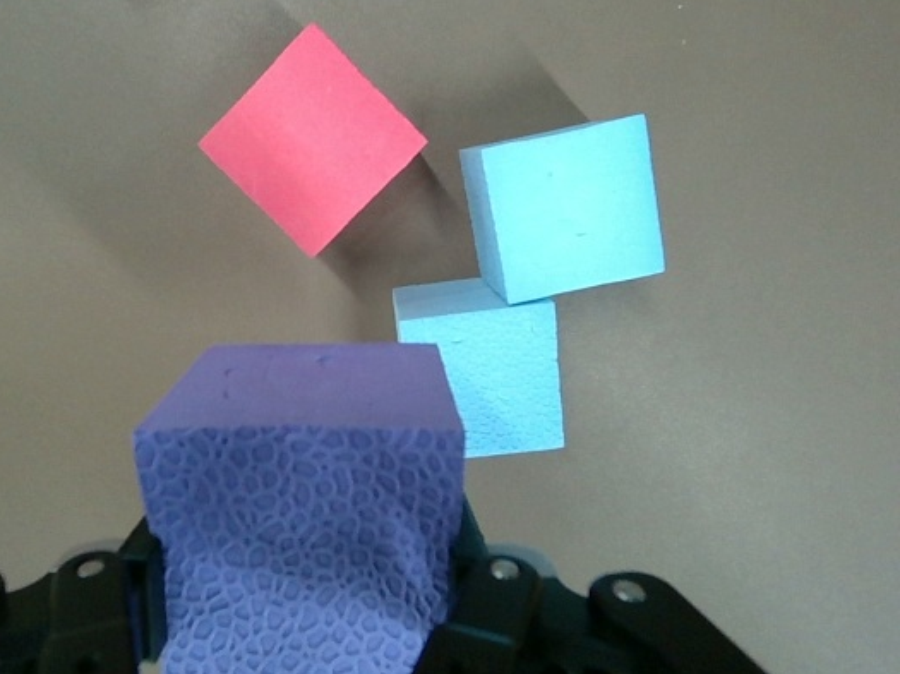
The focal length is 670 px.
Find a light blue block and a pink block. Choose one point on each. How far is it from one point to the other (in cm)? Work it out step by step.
Light blue block: at (563, 203), depth ≈ 24.6 cm
Pink block: at (311, 143), depth ≈ 24.4 cm
Difference in the image plane ≈ 9.6 cm
Depth difference = 24.6 - 24.4 = 0.2 cm
Distance = √(difference in the image plane² + depth difference²) = √(9.6² + 0.2²) = 9.6 cm
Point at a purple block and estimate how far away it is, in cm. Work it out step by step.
Pixel: (300, 465)
Opposite edges: (147, 516), (459, 512)
Span in pixels = √((459 - 147)² + (516 - 512)²) = 312 px
Actual span ≈ 5.9 cm
Depth = focal length × actual span / span in pixels = 670 × 5.9 / 312 = 12.7 cm
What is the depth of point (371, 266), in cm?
31.1
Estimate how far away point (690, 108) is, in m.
0.296
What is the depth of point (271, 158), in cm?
24.5
